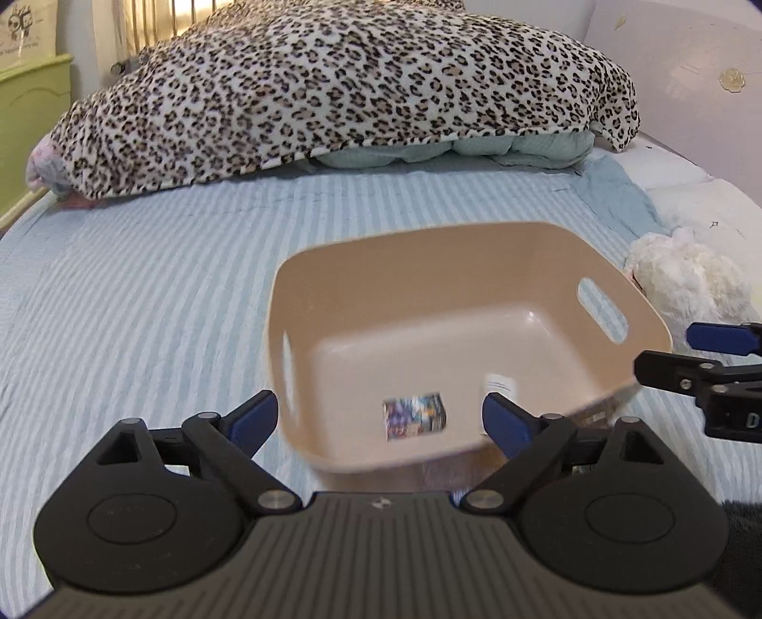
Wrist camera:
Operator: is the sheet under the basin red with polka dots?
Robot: no, it's light blue and white striped.
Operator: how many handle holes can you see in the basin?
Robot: there are two handle holes in the basin.
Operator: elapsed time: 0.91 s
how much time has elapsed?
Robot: 0.91 s
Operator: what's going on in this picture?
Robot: a black gripper is in front of a tan basin with a couple of small things in it, sitting on a striped bed with an animal-print blanket behind.
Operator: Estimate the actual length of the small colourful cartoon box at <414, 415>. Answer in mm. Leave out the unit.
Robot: 55
